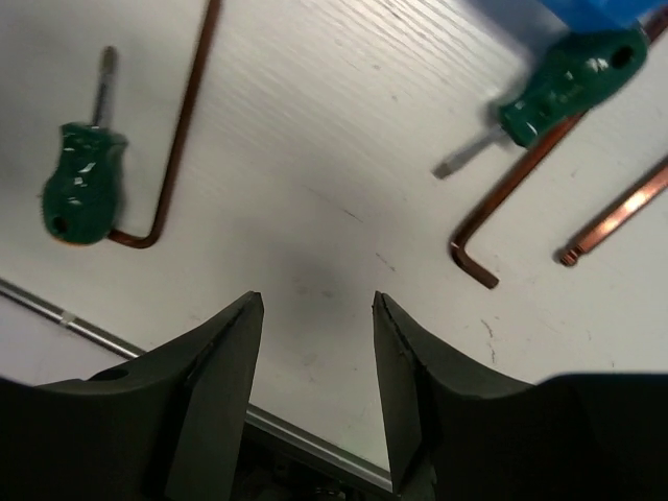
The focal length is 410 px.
In normalised coordinates running from -1 at the left edge to +1 at the right edge, is the thin copper-brown hex key located at column 487, row 204's horizontal coordinate negative or positive? Answer: Positive
To spot the screwdriver located at column 582, row 70 near the end of an edge-to-edge sweep of the photo, should the sweep begin at the right or left edge? Answer: Left
Treating the picture as a map oriented with north at the top, which is further south: the screwdriver located at column 582, row 70 or the thin copper-brown hex key located at column 487, row 204? Answer: The thin copper-brown hex key
If a printed copy of the photo were rotated by 180 degrees twice, where would the thin copper-brown hex key located at column 487, row 204 be, right or left? Answer: Right
